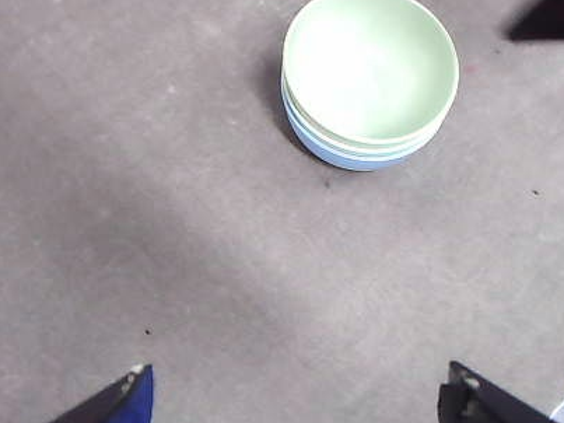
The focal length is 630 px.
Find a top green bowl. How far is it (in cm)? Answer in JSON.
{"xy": [370, 67], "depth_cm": 58.8}
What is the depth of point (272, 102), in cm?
57.0
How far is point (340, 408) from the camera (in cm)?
47.6
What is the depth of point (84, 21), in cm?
58.4
